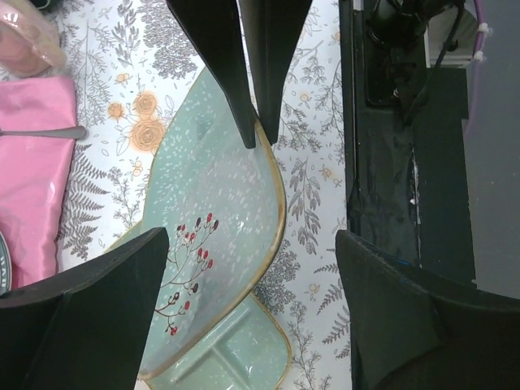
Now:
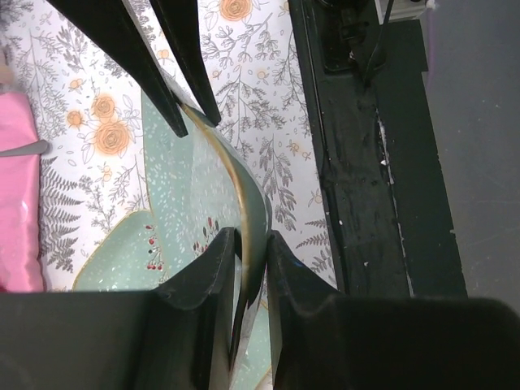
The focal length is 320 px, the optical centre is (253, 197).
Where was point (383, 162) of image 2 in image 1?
[412, 200]
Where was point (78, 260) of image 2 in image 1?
[94, 249]
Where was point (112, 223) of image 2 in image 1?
[134, 218]
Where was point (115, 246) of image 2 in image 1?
hidden
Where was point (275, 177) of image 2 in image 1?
[303, 199]
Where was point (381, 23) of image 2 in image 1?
[429, 66]
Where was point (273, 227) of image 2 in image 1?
[292, 248]
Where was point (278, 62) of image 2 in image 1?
[322, 88]
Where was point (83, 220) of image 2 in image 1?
[106, 210]
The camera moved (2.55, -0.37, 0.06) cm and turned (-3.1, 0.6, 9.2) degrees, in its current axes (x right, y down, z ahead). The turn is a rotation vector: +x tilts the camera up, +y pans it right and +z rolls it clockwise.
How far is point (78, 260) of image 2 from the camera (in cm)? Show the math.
Same point in image 1: (94, 249)
Lens distortion: small
With the camera's turn undone = (94, 249) rotated by (3.1, -0.6, -9.2) degrees = (100, 256)
Disparity in x = 100 - 78 = 22 px
Pixels from centre = 100 - 253 = -153 px
Depth = (focal length * move right - pixels from centre * move ahead) / disparity = (320 * 2.55 - (-153) * 0.06) / 22 = (816 - (-9.18)) / 22 = 825.18 / 22 = 37.5 cm
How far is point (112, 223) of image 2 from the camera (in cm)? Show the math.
Same point in image 1: (134, 218)
Lens distortion: small
With the camera's turn undone = (134, 218) rotated by (3.1, -0.6, -9.2) degrees = (134, 220)
Disparity in x = 134 - 112 = 22 px
Pixels from centre = 134 - 253 = -119 px
Depth = (focal length * move right - pixels from centre * move ahead) / disparity = (320 * 2.55 - (-119) * 0.06) / 22 = (816 - (-7.14)) / 22 = 823.14 / 22 = 37.4 cm
